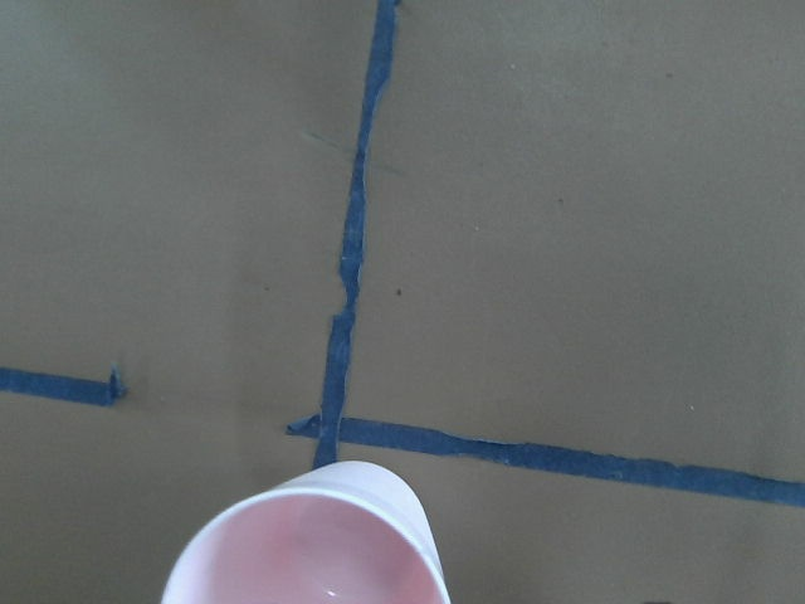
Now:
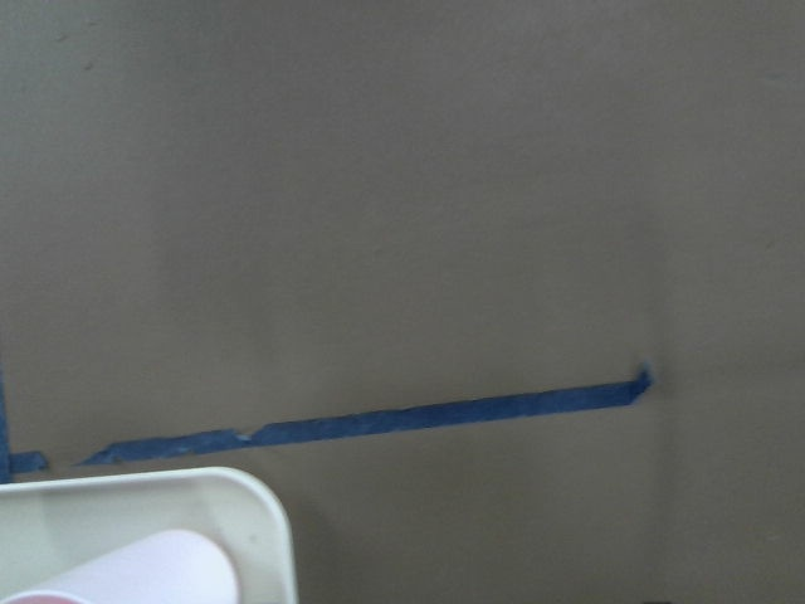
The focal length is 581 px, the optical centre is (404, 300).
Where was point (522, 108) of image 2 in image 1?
[68, 70]
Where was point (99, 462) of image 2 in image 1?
out of view
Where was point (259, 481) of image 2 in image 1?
out of view
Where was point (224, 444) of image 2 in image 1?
out of view
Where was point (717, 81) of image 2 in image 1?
[256, 98]
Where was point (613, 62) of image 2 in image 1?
[166, 49]
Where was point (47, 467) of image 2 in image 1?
out of view
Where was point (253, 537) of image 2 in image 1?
out of view
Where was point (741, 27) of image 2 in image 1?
[294, 50]
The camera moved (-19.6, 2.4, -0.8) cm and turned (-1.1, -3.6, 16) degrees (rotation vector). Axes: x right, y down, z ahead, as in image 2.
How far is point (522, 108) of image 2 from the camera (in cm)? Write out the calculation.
Same point in image 1: (68, 70)
Lens distortion: small
Corrected for the turn = (68, 70) rotated by (1.1, 3.6, -16) degrees = (63, 160)
Disparity in x = 63 − 522 = -459 px
Pixels from centre = 63 − 404 = -341 px
Depth = (focal length × move right − pixels from centre × move ahead) / disparity = (581 × (-19.6) − (-341) × (-0.8)) / (-459) = (-11387.6 − 272.8) / (-459) = -11660.4 / (-459) = 25.4 cm
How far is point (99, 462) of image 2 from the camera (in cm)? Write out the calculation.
Same point in image 1: out of view, so can't triangulate
Depth ≈ 28.2 cm
